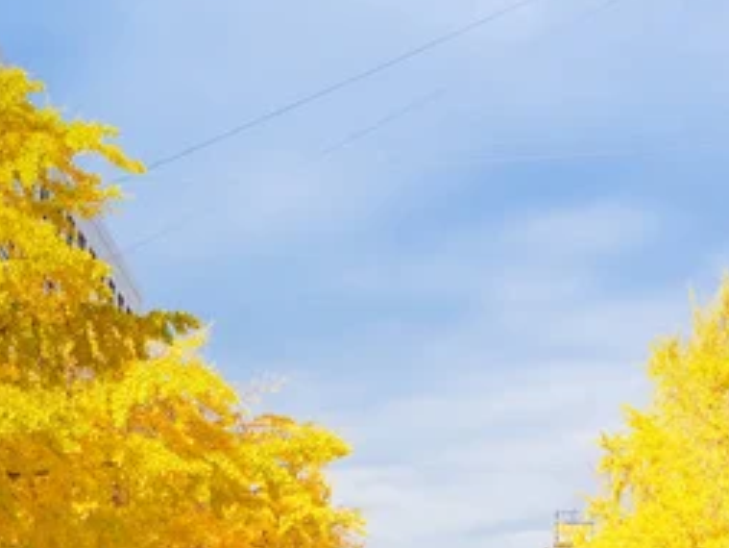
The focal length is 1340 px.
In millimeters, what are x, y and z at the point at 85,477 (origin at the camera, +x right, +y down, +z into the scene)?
(-3059, 2230, 14556)

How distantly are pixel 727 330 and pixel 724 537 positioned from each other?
612 centimetres

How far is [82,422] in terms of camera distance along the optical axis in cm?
1319

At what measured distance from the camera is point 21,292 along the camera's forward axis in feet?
48.7

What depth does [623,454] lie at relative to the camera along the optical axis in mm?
30569

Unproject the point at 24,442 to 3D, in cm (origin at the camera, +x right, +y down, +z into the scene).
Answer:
(-363, 181, 1427)

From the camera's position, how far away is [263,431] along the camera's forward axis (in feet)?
103

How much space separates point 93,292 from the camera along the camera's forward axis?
15.6 meters

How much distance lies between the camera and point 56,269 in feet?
46.7

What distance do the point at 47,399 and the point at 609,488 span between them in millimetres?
21899

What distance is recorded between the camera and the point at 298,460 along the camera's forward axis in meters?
16.7

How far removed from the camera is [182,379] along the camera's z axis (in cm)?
1382

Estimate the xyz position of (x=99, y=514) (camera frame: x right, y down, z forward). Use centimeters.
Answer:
(-294, 267, 1468)

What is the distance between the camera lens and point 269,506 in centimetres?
1977
